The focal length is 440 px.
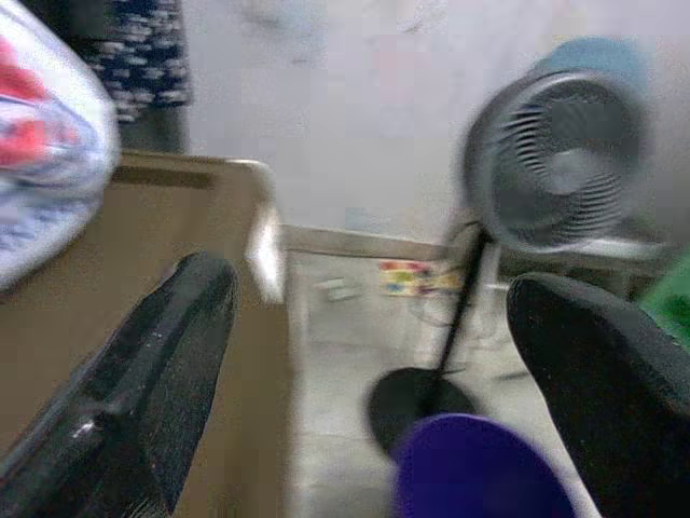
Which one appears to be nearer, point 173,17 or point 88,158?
point 88,158

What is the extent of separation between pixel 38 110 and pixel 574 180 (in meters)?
0.615

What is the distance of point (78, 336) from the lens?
0.712ft

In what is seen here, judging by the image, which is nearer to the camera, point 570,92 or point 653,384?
point 653,384

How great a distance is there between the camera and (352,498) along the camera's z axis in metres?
0.850

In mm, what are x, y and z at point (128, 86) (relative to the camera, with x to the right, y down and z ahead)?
(-447, -351, 882)

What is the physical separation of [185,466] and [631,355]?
0.074 m

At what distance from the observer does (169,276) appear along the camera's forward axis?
0.085 meters

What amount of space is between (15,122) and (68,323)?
102 mm

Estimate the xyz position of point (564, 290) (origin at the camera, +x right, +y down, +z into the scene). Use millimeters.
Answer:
(42, 6, 85)

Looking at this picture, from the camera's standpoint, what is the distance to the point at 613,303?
76 mm

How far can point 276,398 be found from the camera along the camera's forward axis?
1.011 feet

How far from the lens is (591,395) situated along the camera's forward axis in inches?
2.87

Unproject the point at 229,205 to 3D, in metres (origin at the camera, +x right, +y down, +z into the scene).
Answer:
(-0.087, -0.039, 0.319)

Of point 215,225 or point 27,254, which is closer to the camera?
point 27,254

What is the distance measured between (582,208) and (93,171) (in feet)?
2.029

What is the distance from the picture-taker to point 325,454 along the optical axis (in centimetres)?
91.1

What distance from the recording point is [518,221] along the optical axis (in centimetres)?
63.5

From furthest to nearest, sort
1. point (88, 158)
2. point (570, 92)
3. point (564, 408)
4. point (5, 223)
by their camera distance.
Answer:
point (570, 92) > point (88, 158) > point (5, 223) > point (564, 408)

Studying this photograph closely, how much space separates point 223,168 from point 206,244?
0.378 ft

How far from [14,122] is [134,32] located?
875 mm

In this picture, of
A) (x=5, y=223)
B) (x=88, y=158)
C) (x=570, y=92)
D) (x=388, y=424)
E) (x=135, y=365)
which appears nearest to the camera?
(x=135, y=365)

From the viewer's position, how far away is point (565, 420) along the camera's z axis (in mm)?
81
